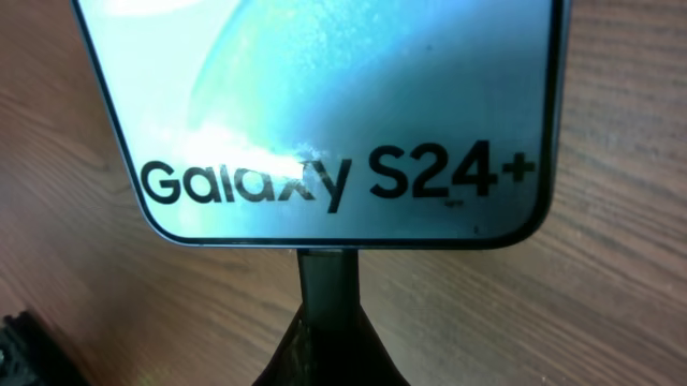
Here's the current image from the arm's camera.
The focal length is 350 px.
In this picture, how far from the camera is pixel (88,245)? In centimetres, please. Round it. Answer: ~33 cm
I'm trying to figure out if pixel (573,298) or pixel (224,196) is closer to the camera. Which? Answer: Pixel (224,196)
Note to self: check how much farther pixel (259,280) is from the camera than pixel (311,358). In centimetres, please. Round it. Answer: ~19 cm
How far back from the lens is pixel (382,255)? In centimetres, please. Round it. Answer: ~21 cm
